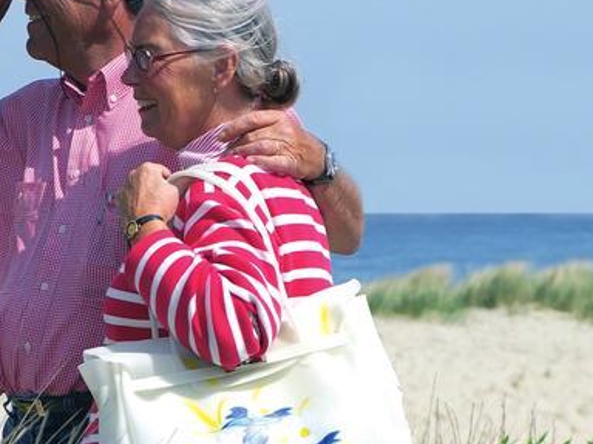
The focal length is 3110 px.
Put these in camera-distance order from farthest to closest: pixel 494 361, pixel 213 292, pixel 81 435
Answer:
pixel 494 361
pixel 81 435
pixel 213 292

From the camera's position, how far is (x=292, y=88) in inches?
212

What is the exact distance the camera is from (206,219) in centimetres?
494

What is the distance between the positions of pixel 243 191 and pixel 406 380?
18.7 m

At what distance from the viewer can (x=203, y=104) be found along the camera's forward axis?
523 cm

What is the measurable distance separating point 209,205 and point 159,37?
36cm

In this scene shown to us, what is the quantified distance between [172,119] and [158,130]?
0.06 metres

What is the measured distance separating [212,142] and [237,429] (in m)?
0.63

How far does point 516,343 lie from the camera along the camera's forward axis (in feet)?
95.6

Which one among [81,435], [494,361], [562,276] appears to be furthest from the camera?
[562,276]

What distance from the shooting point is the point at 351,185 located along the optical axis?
5740mm

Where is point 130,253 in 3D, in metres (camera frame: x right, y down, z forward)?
(-0.26, 0.05, 4.84)

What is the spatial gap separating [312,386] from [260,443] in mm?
150

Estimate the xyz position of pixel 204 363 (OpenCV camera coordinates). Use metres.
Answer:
(-0.14, 0.22, 4.82)

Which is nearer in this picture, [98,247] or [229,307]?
[229,307]

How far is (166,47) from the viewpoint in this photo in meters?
5.13

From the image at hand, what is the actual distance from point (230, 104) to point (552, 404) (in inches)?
719

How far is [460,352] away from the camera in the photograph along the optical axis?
90.8ft

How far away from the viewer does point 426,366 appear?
25.9m

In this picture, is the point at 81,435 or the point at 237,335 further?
the point at 81,435

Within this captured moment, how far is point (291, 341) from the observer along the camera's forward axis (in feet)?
16.0

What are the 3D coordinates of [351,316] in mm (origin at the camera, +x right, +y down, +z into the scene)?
(87, 151, 4944)
